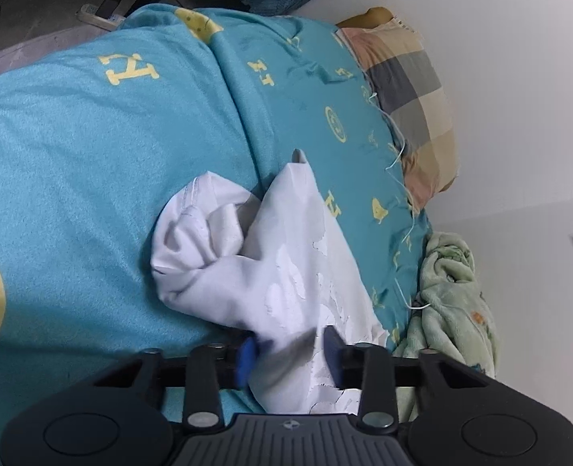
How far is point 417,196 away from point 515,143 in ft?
2.178

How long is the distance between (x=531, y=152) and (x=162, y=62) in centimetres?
153.4

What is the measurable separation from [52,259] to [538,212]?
1.744 m

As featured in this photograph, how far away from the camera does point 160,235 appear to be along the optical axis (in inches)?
6.76

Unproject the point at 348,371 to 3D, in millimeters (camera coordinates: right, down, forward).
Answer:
(23, 51, 100)

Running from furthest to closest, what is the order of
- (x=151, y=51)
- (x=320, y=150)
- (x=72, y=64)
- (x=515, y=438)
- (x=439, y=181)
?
(x=439, y=181)
(x=320, y=150)
(x=151, y=51)
(x=72, y=64)
(x=515, y=438)

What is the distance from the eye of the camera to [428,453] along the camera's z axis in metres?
0.043

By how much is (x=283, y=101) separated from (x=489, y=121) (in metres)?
1.194

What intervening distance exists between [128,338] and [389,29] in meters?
1.166

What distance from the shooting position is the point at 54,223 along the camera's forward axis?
0.131 meters

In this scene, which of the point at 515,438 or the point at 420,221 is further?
the point at 420,221

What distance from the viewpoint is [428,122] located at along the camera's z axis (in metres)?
0.955

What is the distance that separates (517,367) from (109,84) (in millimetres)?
1184

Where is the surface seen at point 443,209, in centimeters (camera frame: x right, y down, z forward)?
(81.6, -13.6, 140.7)

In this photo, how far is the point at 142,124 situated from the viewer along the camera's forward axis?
0.632ft

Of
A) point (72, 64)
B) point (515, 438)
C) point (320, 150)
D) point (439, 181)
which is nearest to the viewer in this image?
point (515, 438)

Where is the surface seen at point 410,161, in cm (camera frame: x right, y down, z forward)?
(43.2, -25.9, 96.7)

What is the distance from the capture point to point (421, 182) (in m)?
1.007

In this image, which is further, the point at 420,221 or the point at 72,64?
the point at 420,221

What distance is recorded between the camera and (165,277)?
0.149 m

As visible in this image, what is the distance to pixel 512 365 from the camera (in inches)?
28.26

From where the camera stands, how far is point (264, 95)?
0.332 metres
